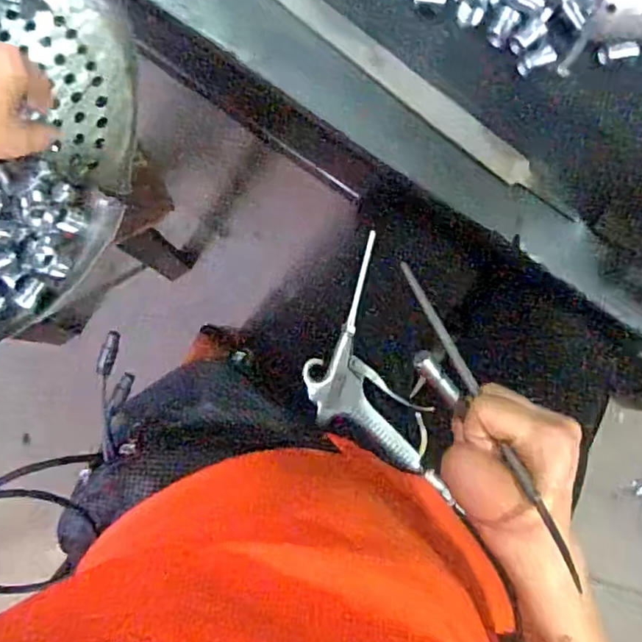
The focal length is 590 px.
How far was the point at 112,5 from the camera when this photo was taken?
0.483 meters

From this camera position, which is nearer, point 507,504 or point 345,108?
point 507,504

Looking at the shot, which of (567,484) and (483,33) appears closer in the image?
(567,484)

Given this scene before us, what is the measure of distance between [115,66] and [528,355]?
1.373ft

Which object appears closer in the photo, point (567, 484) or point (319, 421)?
point (567, 484)

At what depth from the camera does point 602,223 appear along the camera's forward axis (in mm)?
443

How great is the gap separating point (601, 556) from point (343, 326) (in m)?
0.891

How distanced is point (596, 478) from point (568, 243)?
2.641 feet

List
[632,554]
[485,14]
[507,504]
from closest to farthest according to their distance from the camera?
[507,504]
[485,14]
[632,554]

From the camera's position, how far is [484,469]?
31.5 cm

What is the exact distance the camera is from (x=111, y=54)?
49.3 cm

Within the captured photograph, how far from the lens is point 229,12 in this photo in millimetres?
452

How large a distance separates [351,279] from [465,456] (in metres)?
0.228

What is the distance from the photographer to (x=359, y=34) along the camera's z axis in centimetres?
44.6

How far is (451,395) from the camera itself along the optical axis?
327mm

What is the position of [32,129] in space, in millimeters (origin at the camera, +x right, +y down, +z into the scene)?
(-211, -142, 431)

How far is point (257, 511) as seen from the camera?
0.399 m

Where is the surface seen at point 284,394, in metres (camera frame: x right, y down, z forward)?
(-0.029, 0.060, 0.504)

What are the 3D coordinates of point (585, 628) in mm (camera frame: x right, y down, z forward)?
(149, 171, 336)

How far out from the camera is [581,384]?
457mm

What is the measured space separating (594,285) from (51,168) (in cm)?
43.3

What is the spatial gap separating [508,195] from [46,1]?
425mm

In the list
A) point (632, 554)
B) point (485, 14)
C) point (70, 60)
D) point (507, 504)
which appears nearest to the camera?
point (507, 504)
